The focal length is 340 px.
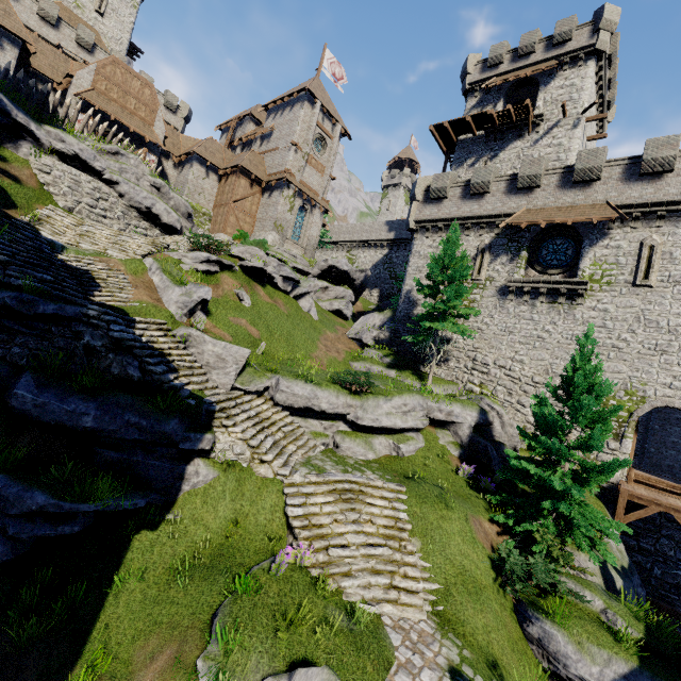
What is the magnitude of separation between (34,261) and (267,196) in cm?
2588

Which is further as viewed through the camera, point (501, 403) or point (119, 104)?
point (119, 104)

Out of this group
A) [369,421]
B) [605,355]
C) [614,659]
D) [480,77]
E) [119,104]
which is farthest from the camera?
[480,77]

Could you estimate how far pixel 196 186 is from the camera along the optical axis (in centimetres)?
3198

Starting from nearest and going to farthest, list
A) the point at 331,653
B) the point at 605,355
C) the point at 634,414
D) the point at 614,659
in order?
the point at 331,653 < the point at 614,659 < the point at 634,414 < the point at 605,355

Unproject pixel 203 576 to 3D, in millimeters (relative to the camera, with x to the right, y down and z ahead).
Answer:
(-3173, 5470, 7902)

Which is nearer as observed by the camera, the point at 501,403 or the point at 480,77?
the point at 501,403

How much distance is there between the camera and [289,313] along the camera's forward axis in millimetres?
22891

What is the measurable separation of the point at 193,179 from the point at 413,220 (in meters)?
20.9

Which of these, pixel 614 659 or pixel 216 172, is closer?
pixel 614 659

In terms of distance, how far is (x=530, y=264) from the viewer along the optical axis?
2181cm

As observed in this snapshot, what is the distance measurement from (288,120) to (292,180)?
667 centimetres

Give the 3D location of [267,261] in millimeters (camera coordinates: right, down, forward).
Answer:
(-4836, -5260, 22594)

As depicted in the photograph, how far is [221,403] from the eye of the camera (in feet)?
38.3

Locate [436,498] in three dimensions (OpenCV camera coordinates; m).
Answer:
(3.28, 5.38, 11.60)

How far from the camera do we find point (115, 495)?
8000 millimetres

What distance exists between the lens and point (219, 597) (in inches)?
288

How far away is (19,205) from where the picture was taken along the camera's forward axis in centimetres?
1541

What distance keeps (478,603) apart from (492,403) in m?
9.67

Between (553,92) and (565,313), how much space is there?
67.5ft

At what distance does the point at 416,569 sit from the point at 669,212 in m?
21.3

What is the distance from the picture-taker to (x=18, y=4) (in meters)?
31.5

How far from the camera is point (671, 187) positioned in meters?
17.4
